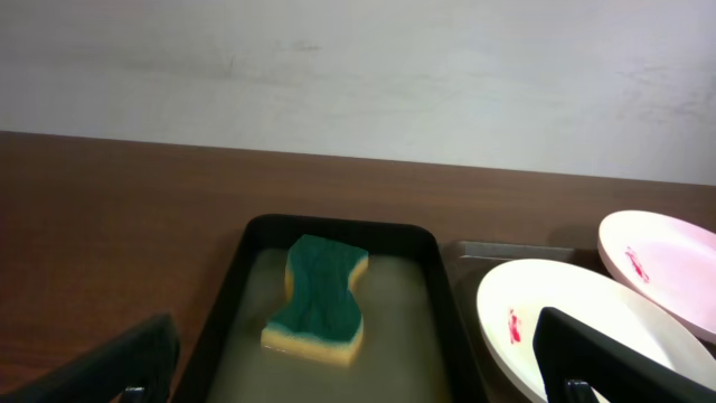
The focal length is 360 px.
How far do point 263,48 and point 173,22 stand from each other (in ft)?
0.424

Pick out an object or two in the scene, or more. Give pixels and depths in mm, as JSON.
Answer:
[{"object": "back plate", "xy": [660, 263], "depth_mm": 421}]

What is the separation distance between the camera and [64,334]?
0.888ft

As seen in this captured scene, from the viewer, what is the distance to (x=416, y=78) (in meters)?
0.576

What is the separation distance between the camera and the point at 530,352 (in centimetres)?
30.0

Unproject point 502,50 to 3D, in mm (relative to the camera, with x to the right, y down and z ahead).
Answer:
(223, -235, 560)

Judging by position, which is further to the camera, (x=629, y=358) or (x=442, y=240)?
(x=442, y=240)

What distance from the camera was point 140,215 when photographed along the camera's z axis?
1.362 ft

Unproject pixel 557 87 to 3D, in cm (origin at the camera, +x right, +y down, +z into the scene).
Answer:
(32.7, -18.8, 59.3)

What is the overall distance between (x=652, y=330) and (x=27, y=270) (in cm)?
56.8

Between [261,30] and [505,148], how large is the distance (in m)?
0.447

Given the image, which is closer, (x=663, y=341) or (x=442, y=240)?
(x=663, y=341)

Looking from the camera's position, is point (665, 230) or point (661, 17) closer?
point (665, 230)

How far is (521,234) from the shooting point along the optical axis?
47.0 cm

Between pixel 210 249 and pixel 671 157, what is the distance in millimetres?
801

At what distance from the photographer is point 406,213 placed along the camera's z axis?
1.592 feet

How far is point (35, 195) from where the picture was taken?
1.406ft

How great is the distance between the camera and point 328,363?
269mm
